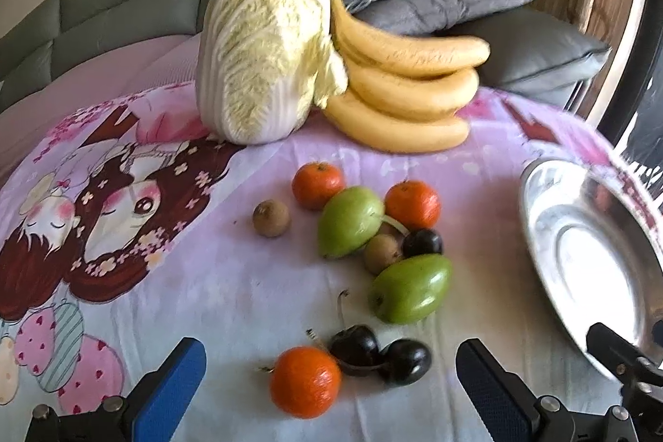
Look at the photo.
In the camera image, which way should you not move to go from the tangerine at (412,204) toward the orange at (305,384), right or left?
Right.

To shrink the gap between the orange at (305,384) and the tangerine at (412,204), which way in the picture should the orange at (305,384) be slid, left or right?
Right.

If the screen darkens row by row starting at the top, which of the orange at (305,384) or the tangerine at (412,204) goes dark first?
The tangerine.

A helper must lay a rope straight from the camera to one object. Which requires the shortest rope, the orange at (305,384) or the tangerine at (412,204)?
The orange.

